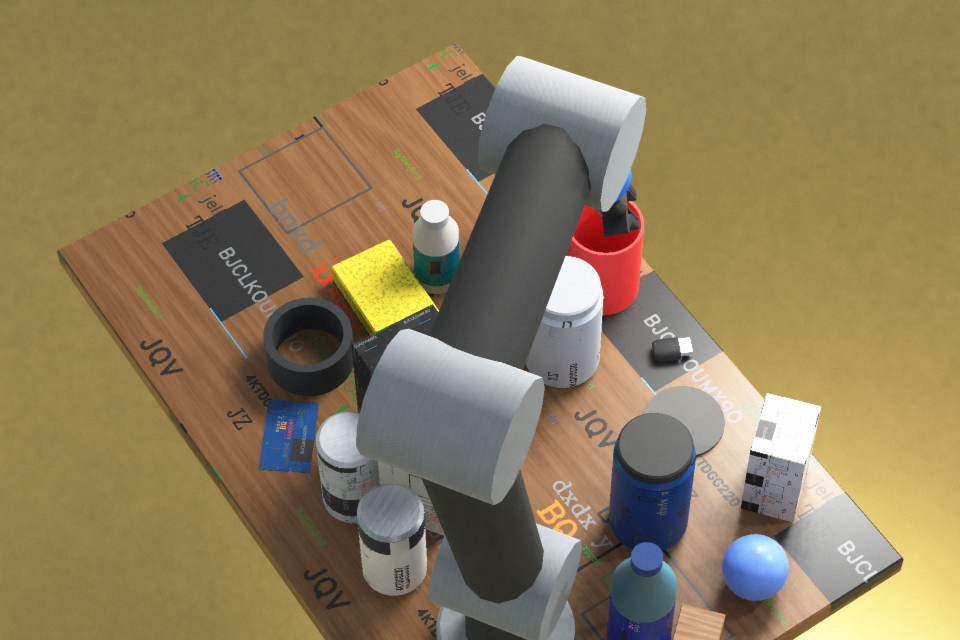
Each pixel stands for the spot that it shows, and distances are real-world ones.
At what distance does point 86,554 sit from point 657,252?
997 mm

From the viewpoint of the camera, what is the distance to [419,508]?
2.410 m

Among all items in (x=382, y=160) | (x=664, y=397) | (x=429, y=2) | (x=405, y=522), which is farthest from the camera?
(x=429, y=2)

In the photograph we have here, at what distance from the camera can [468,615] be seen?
233.2 centimetres

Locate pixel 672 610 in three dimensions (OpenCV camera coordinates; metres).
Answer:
(0.185, 0.279, 2.366)

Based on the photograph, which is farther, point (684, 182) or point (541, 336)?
point (684, 182)

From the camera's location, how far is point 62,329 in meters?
3.773

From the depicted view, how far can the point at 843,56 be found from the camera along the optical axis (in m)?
4.058

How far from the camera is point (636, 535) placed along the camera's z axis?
2487 millimetres

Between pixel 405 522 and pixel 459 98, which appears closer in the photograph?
pixel 405 522

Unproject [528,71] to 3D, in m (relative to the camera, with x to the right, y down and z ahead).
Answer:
(0.041, -0.212, 2.095)

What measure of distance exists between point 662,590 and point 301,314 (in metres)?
0.549

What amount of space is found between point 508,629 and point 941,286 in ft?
5.496

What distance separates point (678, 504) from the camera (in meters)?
2.444

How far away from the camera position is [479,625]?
236.5cm

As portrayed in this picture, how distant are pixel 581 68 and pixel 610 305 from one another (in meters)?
1.440

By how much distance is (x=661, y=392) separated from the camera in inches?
103.15

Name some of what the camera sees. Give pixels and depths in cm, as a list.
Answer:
- plug [671,348]: 263.7 cm
